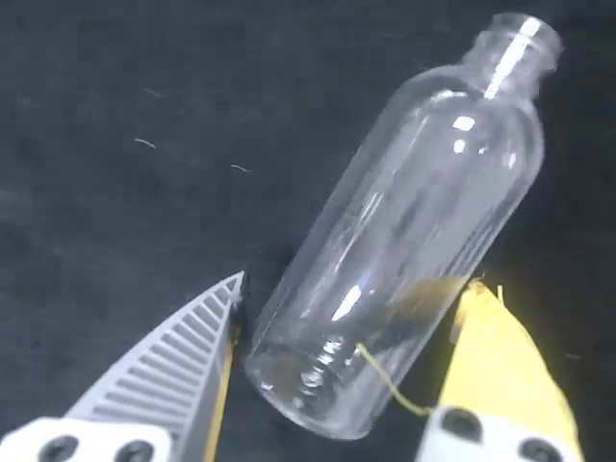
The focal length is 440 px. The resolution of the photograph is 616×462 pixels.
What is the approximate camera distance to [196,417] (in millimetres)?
85

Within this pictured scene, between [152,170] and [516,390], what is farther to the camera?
[152,170]

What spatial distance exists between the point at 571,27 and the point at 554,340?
0.099 metres

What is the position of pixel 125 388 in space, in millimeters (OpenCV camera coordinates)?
(-33, 32, 87)

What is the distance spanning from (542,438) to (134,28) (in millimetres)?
143

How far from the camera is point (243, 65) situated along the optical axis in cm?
13.4

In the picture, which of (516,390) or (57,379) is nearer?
(516,390)

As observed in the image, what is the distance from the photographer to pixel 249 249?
141 mm

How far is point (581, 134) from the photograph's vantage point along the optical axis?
0.138m

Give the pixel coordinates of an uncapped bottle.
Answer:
[423,192]

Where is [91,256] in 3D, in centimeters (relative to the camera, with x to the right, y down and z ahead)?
(-6.5, 1.0, 14.0)

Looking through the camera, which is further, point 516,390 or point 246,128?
point 246,128

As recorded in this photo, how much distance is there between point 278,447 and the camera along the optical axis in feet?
0.496

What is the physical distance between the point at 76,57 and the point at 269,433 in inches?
5.33

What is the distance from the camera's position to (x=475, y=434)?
76mm

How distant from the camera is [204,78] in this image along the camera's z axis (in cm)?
13.4

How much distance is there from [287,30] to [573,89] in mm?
90

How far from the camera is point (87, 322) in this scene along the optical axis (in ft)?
0.470
